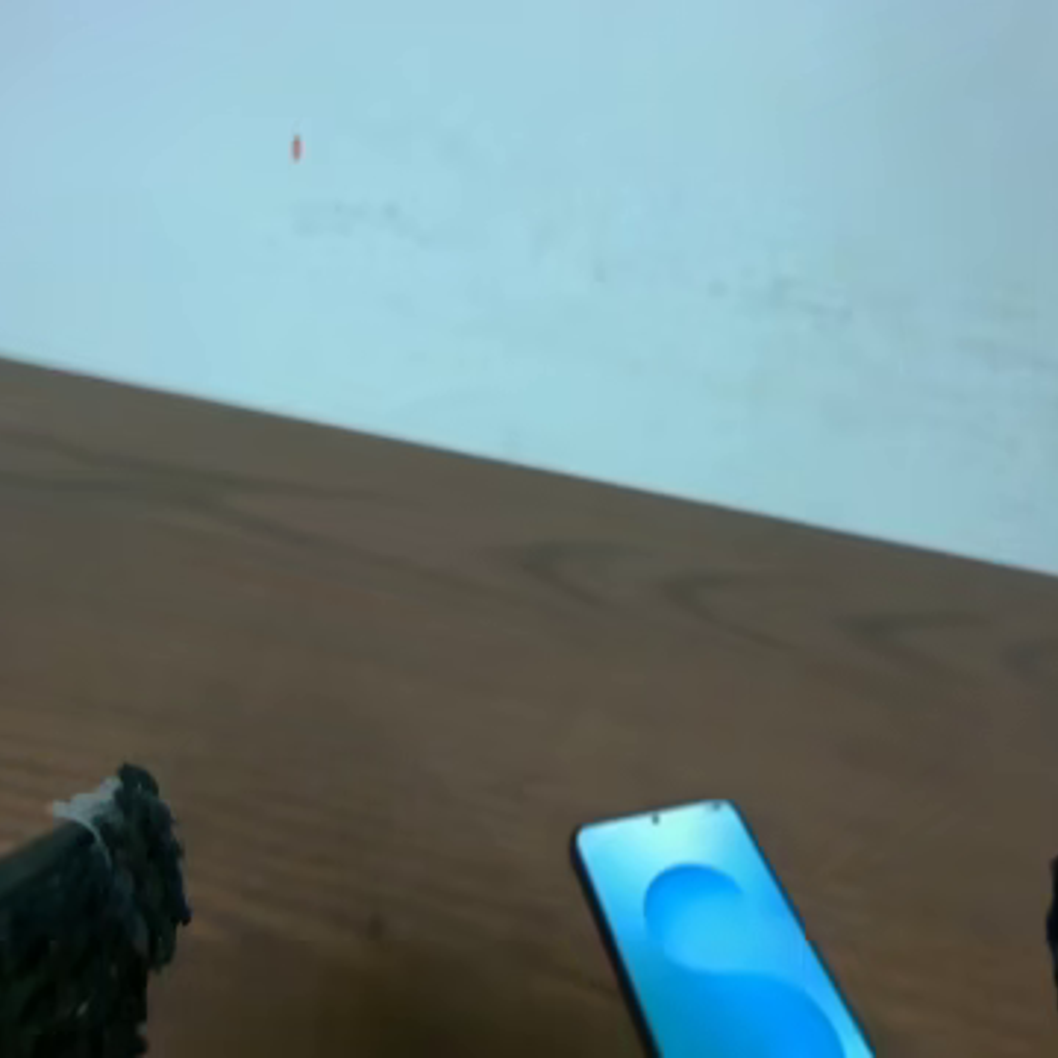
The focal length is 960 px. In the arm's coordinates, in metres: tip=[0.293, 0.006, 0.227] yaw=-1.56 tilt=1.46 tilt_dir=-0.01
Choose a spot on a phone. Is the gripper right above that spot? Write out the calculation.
Phone: pixel (730, 988)
Spot straight below the gripper: below the picture
Offset right in the picture ~ 0.085 m
Offset up in the picture ~ 0.135 m
Picture right, in the arm's axes = (cos(yaw), sin(yaw)) = (cos(-1.56), sin(-1.56)) = (0.011, -1.000)
Picture up, in the arm's axes = (-sin(yaw), cos(yaw)) = (1.000, 0.011)
Move = offset right * picture right + offset up * picture up = 0.085 * (0.011, -1.000) + 0.135 * (1.000, 0.011) = (0.136, -0.084) m
Target = tip + move = (0.293, 0.006) + (0.136, -0.084) = (0.429, -0.078) m
Length of the move = sqrt(0.136**2 + (-0.084)**2) = 0.160 m
Lined up (within 0.02 m)? 0.160 >= 0.02, so no
